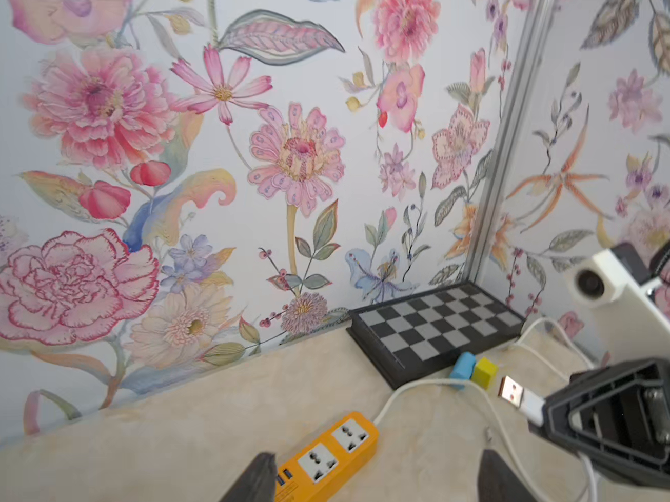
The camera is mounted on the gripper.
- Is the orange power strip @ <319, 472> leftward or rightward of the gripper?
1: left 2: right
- 1: left
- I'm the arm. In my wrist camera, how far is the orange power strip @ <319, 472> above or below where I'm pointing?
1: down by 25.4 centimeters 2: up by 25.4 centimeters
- 1: down by 25.4 centimeters
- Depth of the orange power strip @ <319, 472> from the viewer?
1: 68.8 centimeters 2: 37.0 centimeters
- 2: 37.0 centimeters
